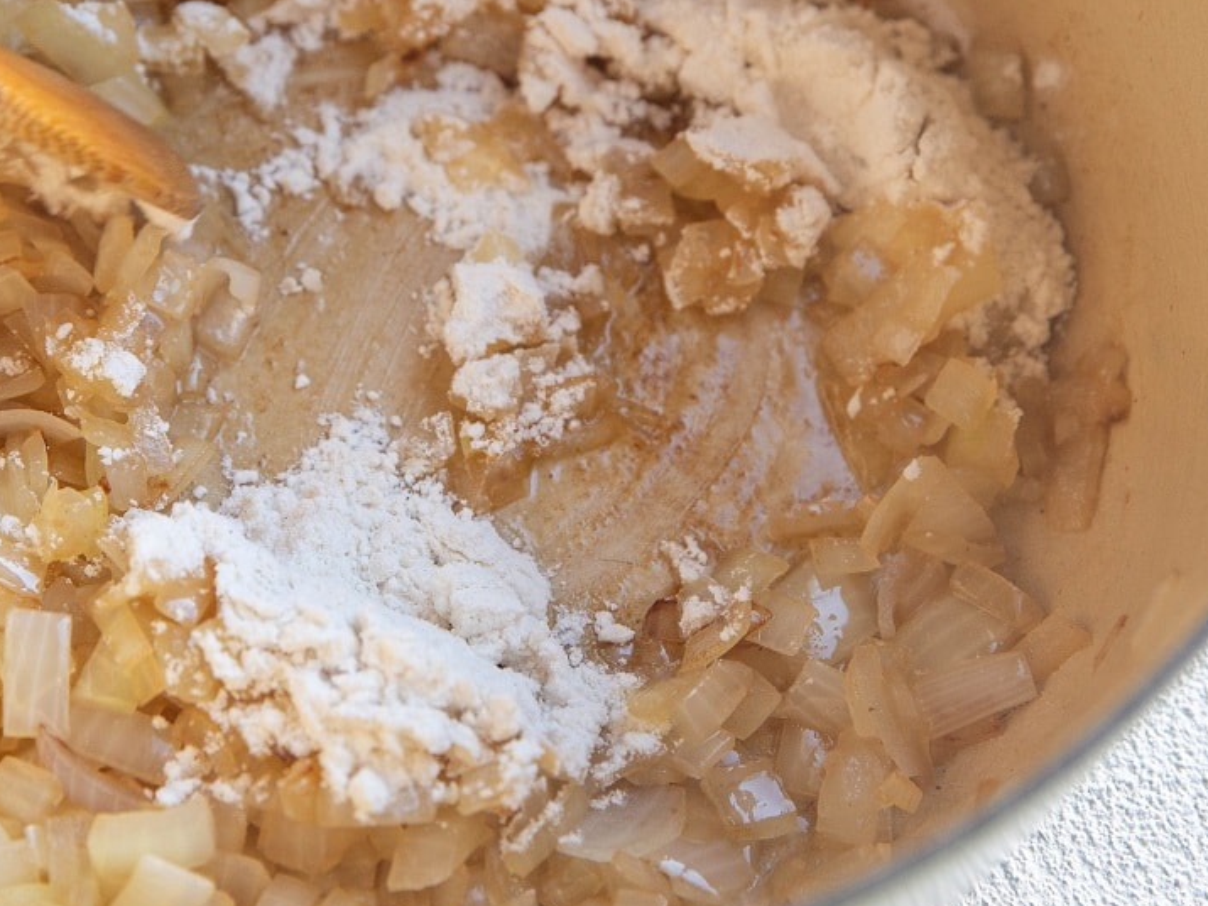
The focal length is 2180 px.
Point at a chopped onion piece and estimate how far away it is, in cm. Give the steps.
Location: (36, 673)
Edges: (32, 736), (38, 612)
Span in the image = √((38 − 32)² + (736 − 612)²) = 124 px
Physical span ≈ 1.4 cm
Depth = focal length × physical span ÷ span in the image = 2180 × 1.4 ÷ 124 = 24.6 cm
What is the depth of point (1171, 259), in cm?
26.0
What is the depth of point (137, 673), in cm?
24.8
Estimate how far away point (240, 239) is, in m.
0.285
